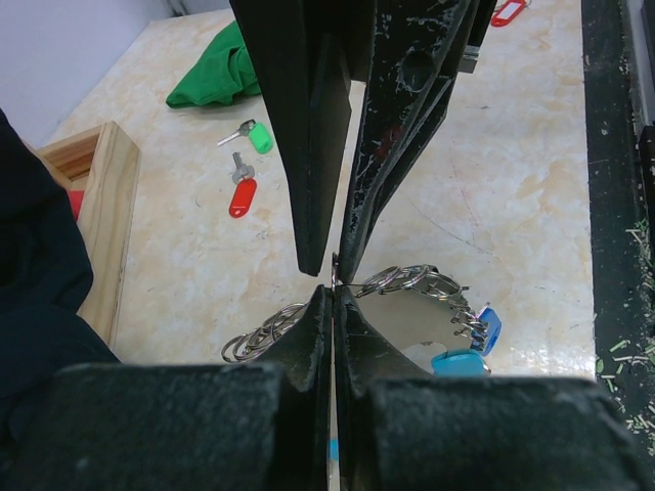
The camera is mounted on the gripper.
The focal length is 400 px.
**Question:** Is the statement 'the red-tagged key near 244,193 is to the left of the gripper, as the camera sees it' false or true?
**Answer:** true

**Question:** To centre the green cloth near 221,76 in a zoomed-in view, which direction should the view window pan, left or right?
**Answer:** left

